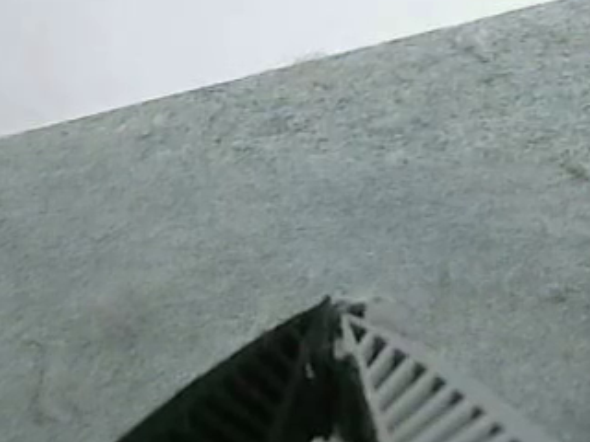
Of the two, the spot at [166, 162] and the spot at [120, 295], the farther is the spot at [166, 162].
